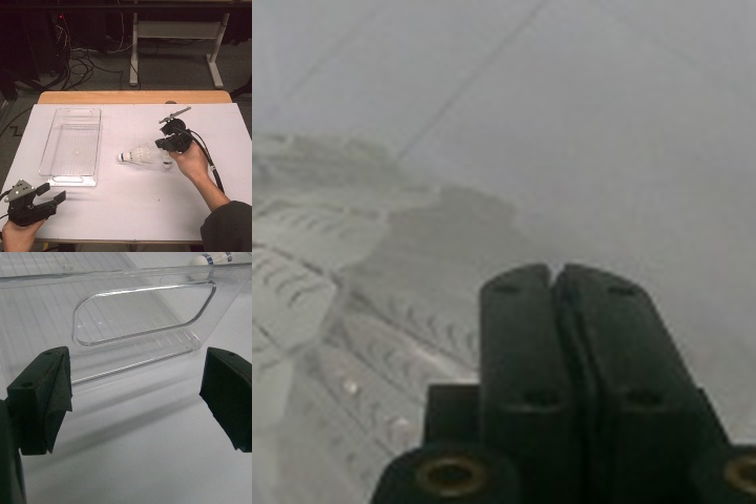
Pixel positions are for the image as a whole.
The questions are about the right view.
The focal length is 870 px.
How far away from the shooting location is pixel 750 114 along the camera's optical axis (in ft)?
0.634

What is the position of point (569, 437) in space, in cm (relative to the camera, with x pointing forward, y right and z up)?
(8.2, 0.6, -1.8)

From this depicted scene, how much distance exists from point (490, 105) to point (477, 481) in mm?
136

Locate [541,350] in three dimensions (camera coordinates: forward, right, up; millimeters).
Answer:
(91, 4, -10)

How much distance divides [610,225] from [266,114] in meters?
0.082

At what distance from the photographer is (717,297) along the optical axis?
6.98 inches

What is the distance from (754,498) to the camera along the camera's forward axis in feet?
0.228

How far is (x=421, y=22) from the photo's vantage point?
20.7cm

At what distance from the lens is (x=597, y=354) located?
3.56 inches

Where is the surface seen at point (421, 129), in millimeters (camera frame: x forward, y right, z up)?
(196, -18, 27)

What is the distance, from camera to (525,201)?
188 mm

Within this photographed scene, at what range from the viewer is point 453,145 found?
0.636ft

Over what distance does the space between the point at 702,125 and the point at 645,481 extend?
0.127 meters

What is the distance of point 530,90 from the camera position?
0.651 feet

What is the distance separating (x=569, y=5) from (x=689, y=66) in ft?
0.103

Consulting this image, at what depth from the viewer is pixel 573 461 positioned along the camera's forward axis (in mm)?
82
